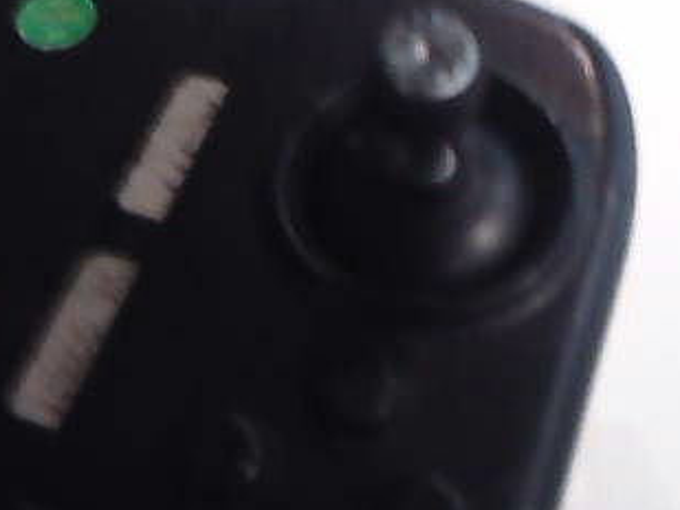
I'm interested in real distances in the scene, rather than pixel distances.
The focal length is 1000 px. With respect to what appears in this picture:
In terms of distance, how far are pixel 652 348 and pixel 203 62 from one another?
0.067 metres

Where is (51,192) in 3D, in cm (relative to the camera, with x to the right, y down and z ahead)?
(-3.2, -0.7, 11.2)

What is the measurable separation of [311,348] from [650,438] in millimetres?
55

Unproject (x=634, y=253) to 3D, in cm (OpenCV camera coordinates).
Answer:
(4.0, 0.0, 13.5)

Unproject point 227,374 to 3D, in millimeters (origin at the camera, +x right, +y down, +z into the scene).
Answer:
(-10, 11, 90)

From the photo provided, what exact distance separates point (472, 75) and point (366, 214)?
0.052 ft

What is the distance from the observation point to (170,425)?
89 millimetres

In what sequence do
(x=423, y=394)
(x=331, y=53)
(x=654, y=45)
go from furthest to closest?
(x=654, y=45), (x=331, y=53), (x=423, y=394)

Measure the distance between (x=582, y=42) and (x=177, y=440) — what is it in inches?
2.22

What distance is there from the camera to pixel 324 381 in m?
0.087

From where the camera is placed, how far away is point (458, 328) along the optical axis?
0.289 feet

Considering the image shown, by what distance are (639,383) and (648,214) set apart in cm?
2.5

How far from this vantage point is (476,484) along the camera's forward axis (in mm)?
82

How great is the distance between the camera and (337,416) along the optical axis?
0.085 metres

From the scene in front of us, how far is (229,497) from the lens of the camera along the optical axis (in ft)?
0.275

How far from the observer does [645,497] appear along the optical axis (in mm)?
120

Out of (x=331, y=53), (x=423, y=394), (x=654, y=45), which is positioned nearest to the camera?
(x=423, y=394)

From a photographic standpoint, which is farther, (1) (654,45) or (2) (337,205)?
(1) (654,45)

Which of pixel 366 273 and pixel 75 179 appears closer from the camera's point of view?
pixel 366 273

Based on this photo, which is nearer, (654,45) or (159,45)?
(159,45)

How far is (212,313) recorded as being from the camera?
94 millimetres

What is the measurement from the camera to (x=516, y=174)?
0.309 ft
